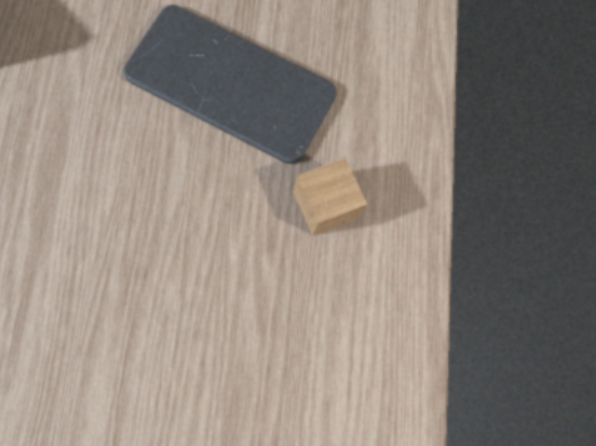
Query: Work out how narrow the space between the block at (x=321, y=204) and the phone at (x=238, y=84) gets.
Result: 0.7 inches
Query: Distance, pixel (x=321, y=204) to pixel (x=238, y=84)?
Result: 4.6 inches
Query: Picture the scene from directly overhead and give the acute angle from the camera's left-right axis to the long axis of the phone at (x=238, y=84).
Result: 28°
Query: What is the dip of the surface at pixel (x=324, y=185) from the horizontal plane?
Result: 0°
